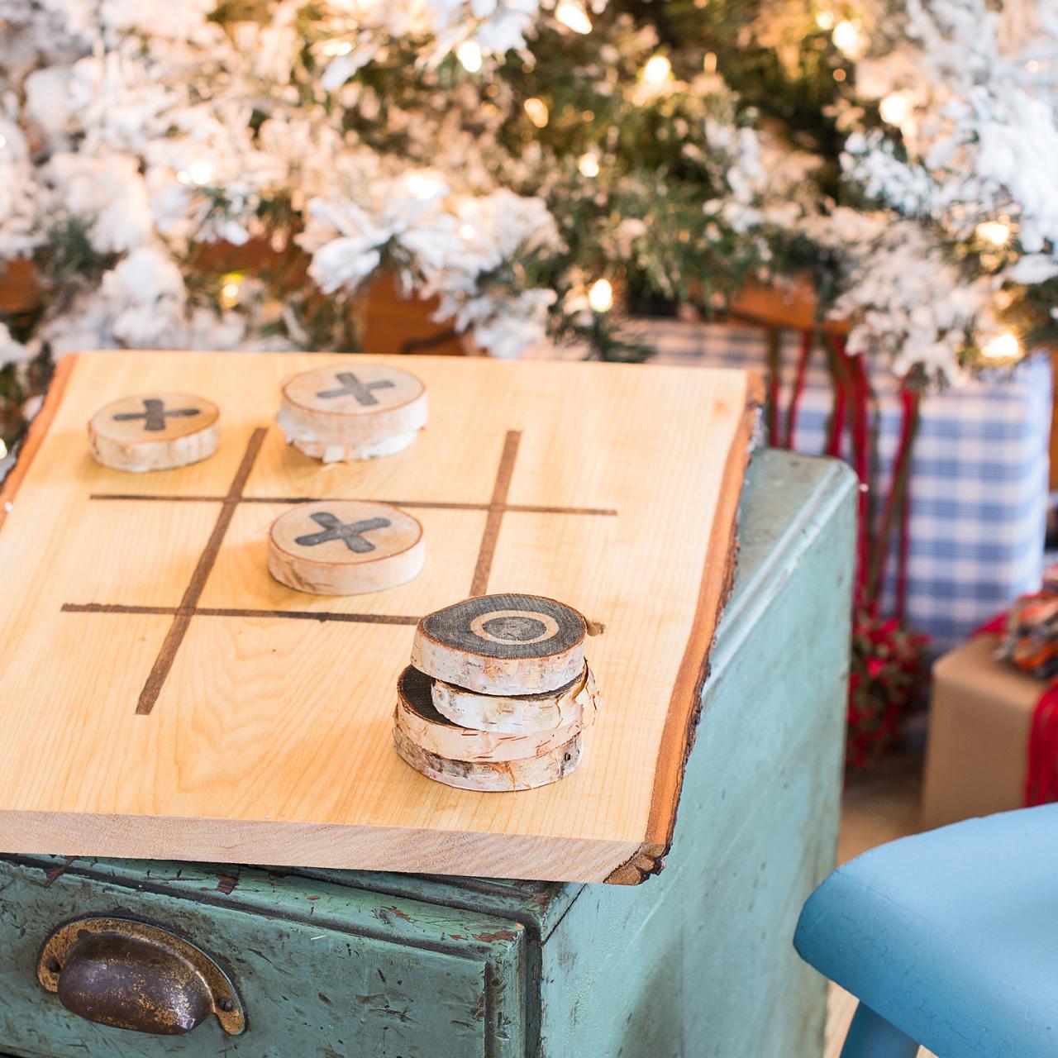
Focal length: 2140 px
Operator: Camera distance of the x game piece near (345, 547)?
A) 90cm
B) 149cm
Robot: A
Operator: What is the distance between the camera and the birch wood slice near (491, 768)?
A) 151cm
B) 24cm
C) 81cm
D) 44cm
Robot: C
Operator: Does the spot at pixel (748, 415) lie beyond 170cm of the camera?
A) Yes
B) No
Robot: B
Operator: How far off is the spot at pixel (984, 899) from whoever took this picture?
A) 170cm
B) 87cm
C) 44cm
Robot: B
Operator: Which one's nearer, the spot at pixel (580, 536) or the spot at pixel (521, 62)?
A) the spot at pixel (580, 536)
B) the spot at pixel (521, 62)
Robot: A
Operator: I want to know how far the x game piece near (345, 547) is from the spot at pixel (984, 899).
A) 43cm
B) 85cm
C) 30cm
D) 60cm
Robot: C
Operator: Tell me how far it is between the birch wood slice near (491, 768) and the spot at pixel (580, 536).
A) 2cm
B) 4cm
C) 15cm
D) 8cm
Robot: C
